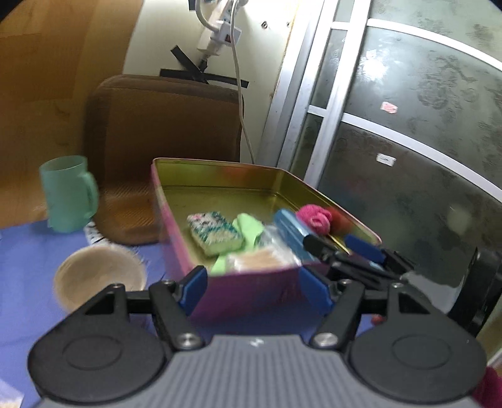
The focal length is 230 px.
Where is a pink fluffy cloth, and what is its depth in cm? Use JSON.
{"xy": [314, 216], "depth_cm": 39.4}
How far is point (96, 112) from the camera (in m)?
0.289
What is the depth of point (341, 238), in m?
0.391
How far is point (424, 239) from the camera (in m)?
0.388
